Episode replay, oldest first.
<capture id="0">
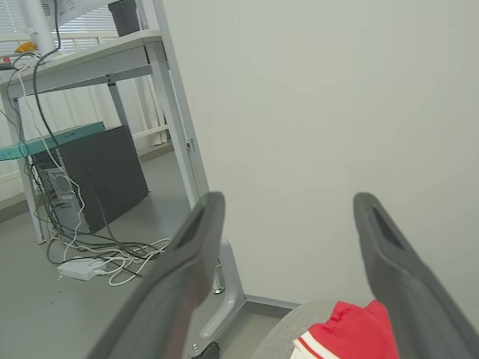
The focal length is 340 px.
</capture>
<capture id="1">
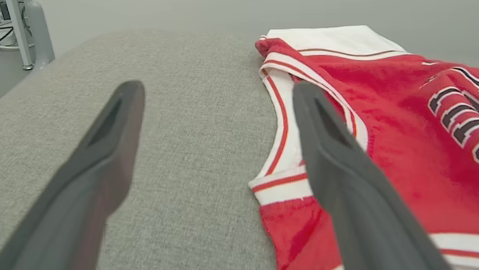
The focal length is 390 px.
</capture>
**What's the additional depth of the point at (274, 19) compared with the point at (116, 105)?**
63.2 cm.

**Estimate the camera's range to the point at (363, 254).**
6.8 cm.

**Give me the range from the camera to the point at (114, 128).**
8.5 cm.

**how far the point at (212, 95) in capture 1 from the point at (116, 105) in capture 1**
24.6 cm.

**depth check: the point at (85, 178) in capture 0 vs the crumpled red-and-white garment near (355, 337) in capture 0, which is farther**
The point at (85, 178) in capture 0.

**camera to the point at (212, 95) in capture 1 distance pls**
33.7 cm.

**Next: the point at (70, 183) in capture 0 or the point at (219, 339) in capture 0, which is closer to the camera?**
The point at (219, 339) in capture 0.

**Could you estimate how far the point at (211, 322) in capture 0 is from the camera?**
85.3 cm.

